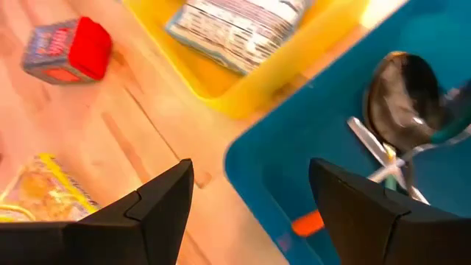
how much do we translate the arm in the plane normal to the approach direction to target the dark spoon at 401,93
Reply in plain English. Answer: The sideways and vertical offset from the gripper's axis to the dark spoon at 401,93 is 4.4 inches to the right and 0.8 inches up.
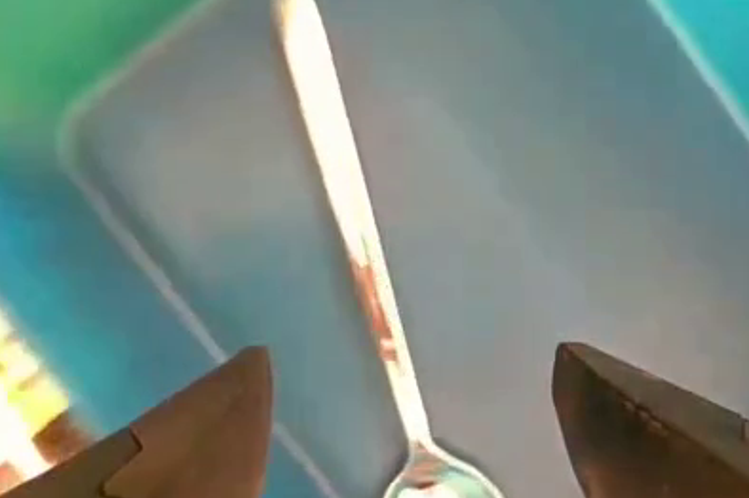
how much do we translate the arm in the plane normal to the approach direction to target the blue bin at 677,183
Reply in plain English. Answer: The sideways and vertical offset from the gripper's axis to the blue bin at 677,183 is 3.2 inches to the right and 0.6 inches up.
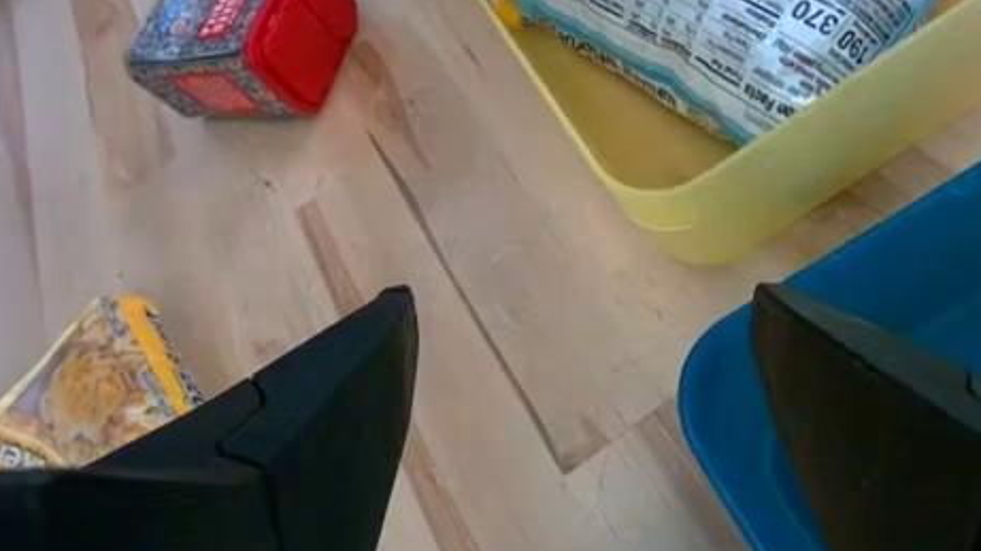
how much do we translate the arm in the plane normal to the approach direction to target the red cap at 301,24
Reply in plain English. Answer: The sideways and vertical offset from the gripper's axis to the red cap at 301,24 is 4.4 inches to the left and 1.0 inches up.
